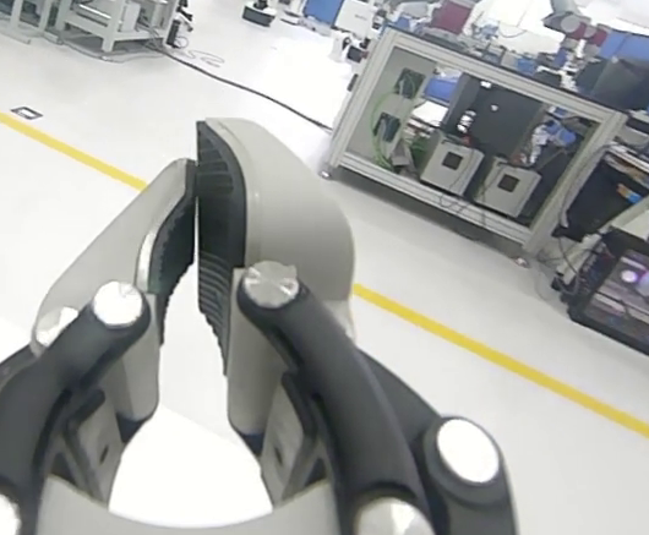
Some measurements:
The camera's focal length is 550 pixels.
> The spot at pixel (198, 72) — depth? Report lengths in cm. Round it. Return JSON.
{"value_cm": 414}
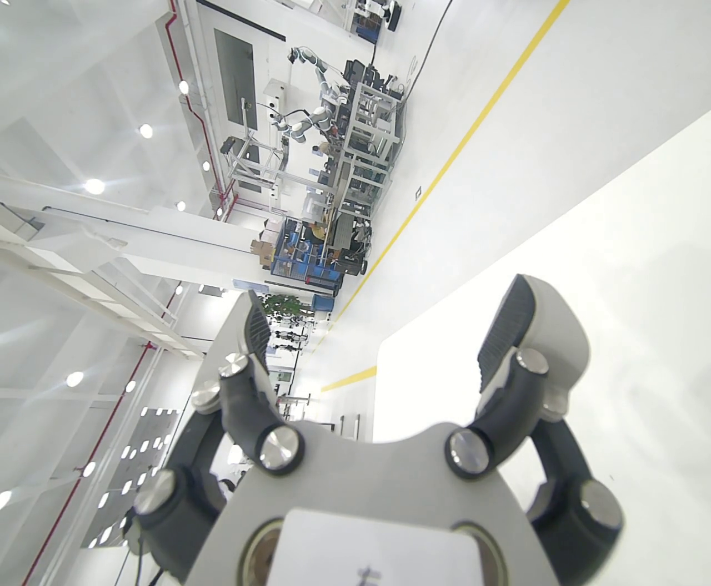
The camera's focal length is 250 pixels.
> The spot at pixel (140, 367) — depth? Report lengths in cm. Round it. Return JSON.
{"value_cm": 651}
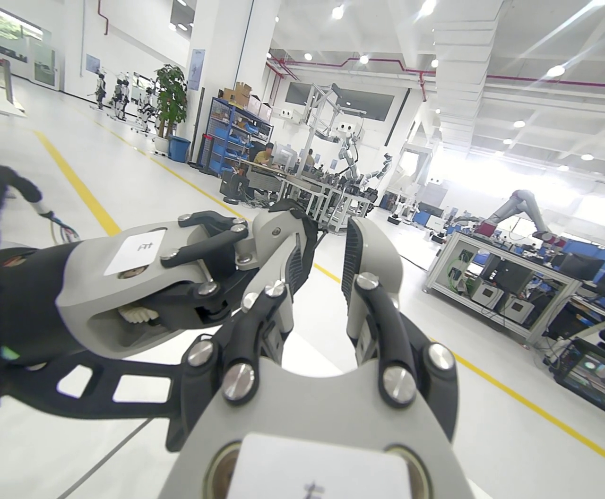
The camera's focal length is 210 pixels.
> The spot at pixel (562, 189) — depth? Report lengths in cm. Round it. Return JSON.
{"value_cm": 522}
